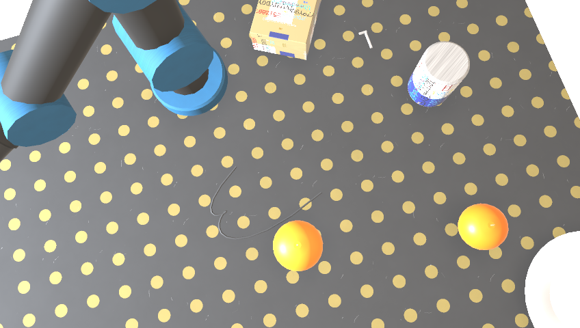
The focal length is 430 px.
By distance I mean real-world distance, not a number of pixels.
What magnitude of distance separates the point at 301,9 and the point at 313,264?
0.434m

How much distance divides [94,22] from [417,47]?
55.0cm

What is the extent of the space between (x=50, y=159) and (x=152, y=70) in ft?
1.076

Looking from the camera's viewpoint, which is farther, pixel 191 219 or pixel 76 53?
pixel 191 219

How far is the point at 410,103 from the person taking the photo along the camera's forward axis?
77.9cm

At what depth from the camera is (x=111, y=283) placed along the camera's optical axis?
737mm

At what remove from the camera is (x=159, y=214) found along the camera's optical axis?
75.8 cm

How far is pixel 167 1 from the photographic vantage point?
21.08 inches

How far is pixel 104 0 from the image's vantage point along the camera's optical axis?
0.440 meters

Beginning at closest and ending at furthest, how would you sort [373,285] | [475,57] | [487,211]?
1. [487,211]
2. [373,285]
3. [475,57]

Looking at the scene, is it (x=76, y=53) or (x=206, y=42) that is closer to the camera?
(x=76, y=53)

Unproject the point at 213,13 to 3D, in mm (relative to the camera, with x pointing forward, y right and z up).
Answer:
(833, -146, 289)

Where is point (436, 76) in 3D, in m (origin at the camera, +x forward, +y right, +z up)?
(0.672, 0.227, 0.136)

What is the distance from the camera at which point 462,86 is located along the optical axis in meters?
0.782

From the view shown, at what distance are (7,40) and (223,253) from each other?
593mm

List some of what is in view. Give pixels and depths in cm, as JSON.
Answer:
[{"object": "can", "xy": [438, 73], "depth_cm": 67.3}]

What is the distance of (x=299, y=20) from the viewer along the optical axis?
0.752 meters

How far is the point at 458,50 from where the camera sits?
679mm
